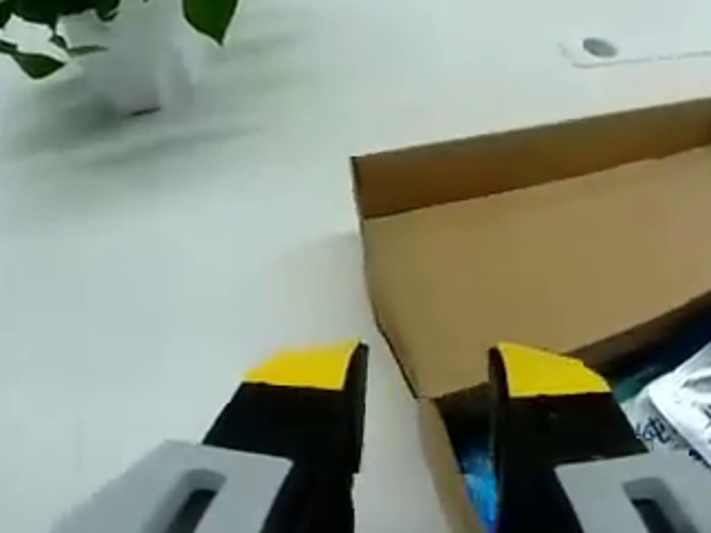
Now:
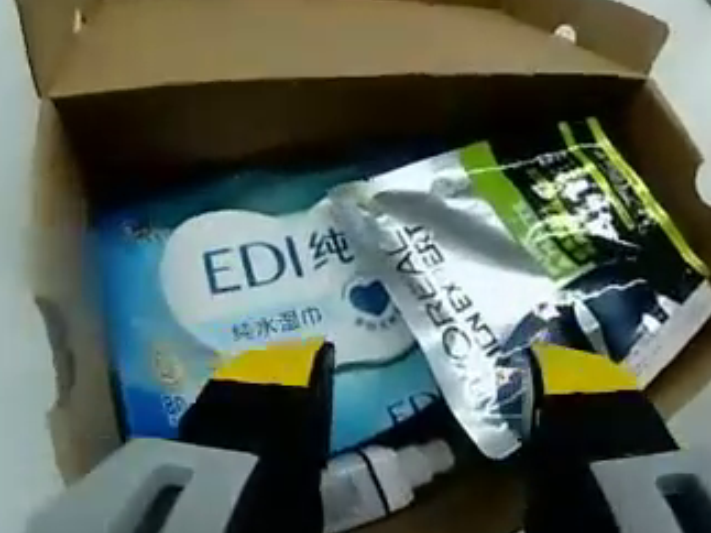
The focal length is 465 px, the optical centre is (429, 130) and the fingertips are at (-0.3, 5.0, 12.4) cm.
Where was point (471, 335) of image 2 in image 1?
out of view
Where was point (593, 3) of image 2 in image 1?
out of view
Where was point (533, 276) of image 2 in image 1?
out of view
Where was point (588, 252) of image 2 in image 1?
out of view
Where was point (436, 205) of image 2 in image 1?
out of view
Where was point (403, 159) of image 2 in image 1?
[697, 343]
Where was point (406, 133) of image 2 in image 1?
[697, 323]
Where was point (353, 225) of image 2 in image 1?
[671, 413]
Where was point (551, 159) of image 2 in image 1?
out of view
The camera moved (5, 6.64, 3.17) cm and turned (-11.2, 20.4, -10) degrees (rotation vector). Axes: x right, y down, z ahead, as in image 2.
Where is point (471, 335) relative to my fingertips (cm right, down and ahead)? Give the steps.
Same point in image 1: out of view, so can't triangulate
Depth by eye ≈ 14.9 cm
Right of the camera ≈ 1.5 cm
Down from the camera ≈ 7.1 cm
Offset = (right, down, depth) - fingertips = (1.5, 7.1, 14.9) - (-0.3, 5.0, 12.4) = (1.8, 2.1, 2.5) cm
Would closing now pinch that exact spot? no
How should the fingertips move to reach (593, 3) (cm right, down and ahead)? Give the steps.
Same point in image 1: out of view, so can't triangulate
Depth by eye ≈ 29.7 cm
Right of the camera ≈ 11.3 cm
Down from the camera ≈ -8.8 cm
Offset = (right, down, depth) - fingertips = (11.3, -8.8, 29.7) - (-0.3, 5.0, 12.4) = (11.6, -13.8, 17.3) cm
Would closing now pinch that exact spot? no
